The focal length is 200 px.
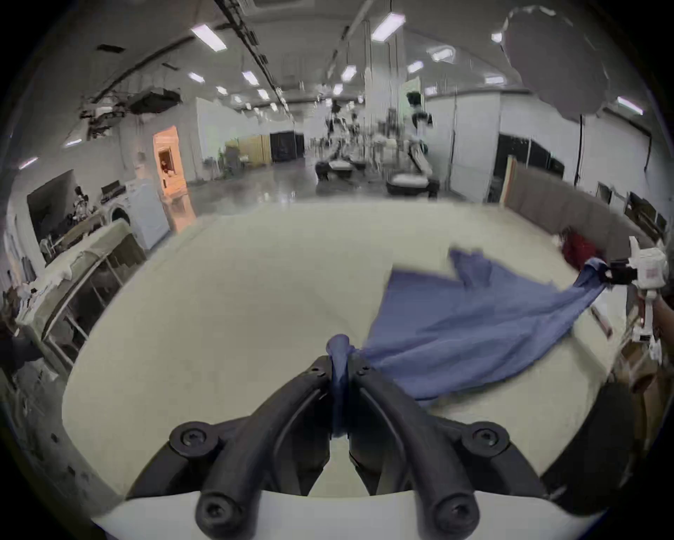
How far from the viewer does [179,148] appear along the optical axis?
4296mm

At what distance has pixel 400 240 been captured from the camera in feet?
1.985

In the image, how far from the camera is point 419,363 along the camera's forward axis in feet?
0.684

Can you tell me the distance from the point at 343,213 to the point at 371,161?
4165 mm

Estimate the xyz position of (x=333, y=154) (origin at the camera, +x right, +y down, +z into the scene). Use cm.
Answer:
(-7.3, -217.7, 334.3)

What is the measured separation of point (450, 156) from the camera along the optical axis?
271.7 cm

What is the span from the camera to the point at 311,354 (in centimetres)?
29.2

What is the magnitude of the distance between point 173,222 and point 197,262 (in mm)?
2960

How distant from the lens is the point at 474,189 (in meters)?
2.394

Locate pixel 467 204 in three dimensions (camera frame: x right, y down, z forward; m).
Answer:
(0.803, -0.407, 1.024)

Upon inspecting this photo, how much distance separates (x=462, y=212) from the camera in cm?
88.2

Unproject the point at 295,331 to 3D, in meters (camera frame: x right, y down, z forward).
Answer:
(-0.072, 0.106, 0.330)

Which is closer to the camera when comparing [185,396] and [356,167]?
[185,396]

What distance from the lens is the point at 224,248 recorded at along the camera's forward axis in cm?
59.9

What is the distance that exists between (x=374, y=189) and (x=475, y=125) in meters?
1.971

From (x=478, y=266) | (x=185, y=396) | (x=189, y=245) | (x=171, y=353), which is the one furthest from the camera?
(x=189, y=245)

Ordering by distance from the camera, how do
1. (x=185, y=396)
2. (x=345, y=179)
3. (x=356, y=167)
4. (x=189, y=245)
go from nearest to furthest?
1. (x=185, y=396)
2. (x=189, y=245)
3. (x=345, y=179)
4. (x=356, y=167)

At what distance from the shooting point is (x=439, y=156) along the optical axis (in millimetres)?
3014

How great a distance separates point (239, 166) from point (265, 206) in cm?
595.7

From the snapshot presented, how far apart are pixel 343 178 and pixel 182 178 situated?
5.738 metres

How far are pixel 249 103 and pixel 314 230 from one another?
320.19 inches

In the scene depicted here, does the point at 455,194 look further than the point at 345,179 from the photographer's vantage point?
No
